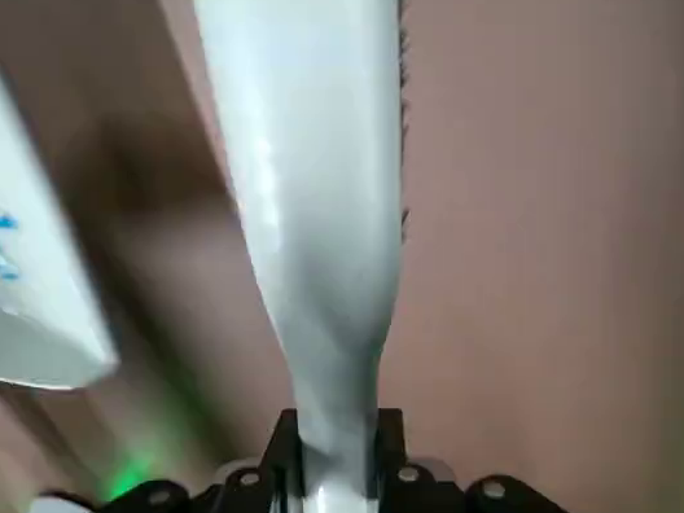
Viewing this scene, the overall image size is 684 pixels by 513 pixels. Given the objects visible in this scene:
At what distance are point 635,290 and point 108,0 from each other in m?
0.452

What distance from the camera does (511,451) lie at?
20.75 inches

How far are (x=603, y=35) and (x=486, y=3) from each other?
75 mm

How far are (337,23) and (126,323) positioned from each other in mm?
541

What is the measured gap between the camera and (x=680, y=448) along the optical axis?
468 mm

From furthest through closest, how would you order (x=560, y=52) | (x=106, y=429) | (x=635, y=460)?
(x=106, y=429) > (x=635, y=460) > (x=560, y=52)

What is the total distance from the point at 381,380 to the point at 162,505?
1.394ft

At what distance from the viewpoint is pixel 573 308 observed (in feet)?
1.345

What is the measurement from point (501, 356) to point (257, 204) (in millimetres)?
408

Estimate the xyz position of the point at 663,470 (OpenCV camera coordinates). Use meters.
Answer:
(0.329, 0.219, 0.489)

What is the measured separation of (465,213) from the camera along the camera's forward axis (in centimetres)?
38.7

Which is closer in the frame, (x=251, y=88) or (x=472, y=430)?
(x=251, y=88)

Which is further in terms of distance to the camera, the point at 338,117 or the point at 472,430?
the point at 472,430

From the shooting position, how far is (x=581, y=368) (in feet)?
1.454

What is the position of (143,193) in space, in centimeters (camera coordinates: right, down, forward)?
(-17.4, -5.5, 45.1)

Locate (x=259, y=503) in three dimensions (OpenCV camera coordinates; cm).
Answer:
(-1.6, 4.9, 10.1)

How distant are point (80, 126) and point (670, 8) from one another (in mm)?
437

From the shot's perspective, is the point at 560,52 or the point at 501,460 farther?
the point at 501,460

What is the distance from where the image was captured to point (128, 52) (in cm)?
38.0

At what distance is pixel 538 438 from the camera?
0.506 metres

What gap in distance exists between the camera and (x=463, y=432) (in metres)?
0.527

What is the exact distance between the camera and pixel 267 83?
0.285 ft

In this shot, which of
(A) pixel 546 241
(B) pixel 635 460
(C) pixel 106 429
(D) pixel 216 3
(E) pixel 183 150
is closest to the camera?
(D) pixel 216 3
